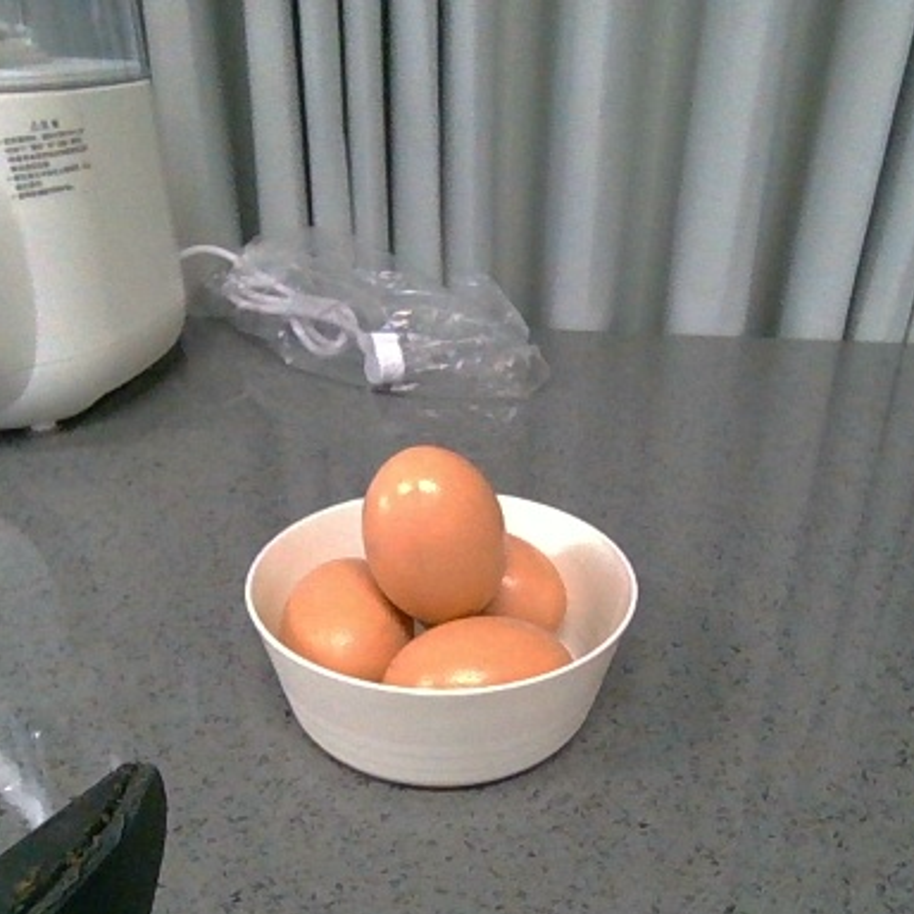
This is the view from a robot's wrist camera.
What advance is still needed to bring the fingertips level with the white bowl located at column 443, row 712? I'd say 12.4 centimetres.
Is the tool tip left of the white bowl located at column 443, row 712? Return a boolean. False
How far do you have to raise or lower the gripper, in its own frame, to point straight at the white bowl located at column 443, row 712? Move 8.5 centimetres down.
